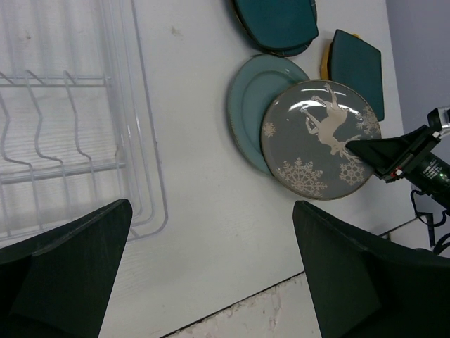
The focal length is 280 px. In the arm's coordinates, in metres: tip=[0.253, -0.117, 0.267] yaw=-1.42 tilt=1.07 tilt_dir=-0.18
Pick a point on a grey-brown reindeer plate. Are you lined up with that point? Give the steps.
Grey-brown reindeer plate: pixel (316, 141)
Spot straight below the gripper: (121, 201)
Offset right in the picture ≈ 0.313 m
Offset up in the picture ≈ 0.105 m
Picture right, in the arm's axes = (cos(yaw), sin(yaw)) = (cos(-1.42), sin(-1.42)) = (0.150, -0.989)
Picture up, in the arm's axes = (-sin(yaw), cos(yaw)) = (0.989, 0.150)
Move = offset right × picture right + offset up × picture up = 0.313 × (0.150, -0.989) + 0.105 × (0.989, 0.150) = (0.151, -0.294) m
Target = tip + move = (0.253, -0.117) + (0.151, -0.294) = (0.404, -0.411) m
Length of the move = √(0.151² + (-0.294)²) = 0.331 m
Lined up (within 0.02 m)? 0.331 ≥ 0.02, so no
